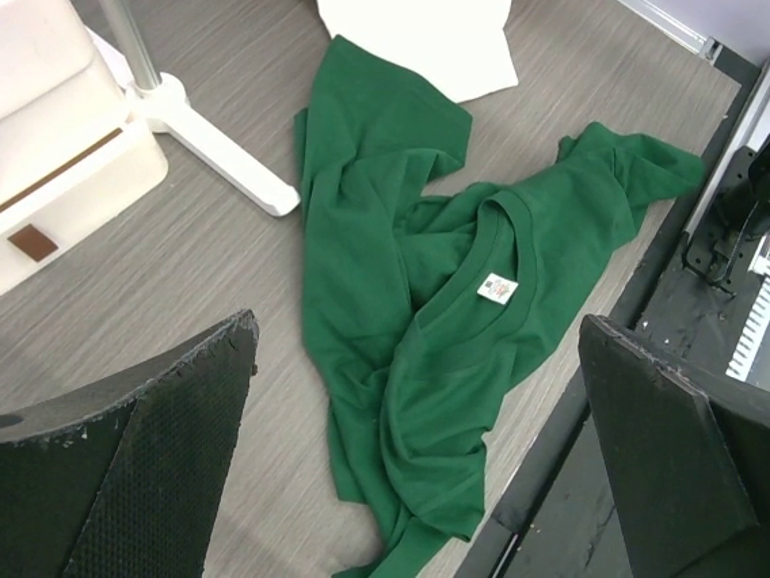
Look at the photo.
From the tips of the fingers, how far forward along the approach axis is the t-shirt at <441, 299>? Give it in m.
0.201 meters.
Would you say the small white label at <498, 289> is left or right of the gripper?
Right.
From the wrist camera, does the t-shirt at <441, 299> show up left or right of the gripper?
Right.
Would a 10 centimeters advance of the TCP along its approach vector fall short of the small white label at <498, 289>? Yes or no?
Yes.
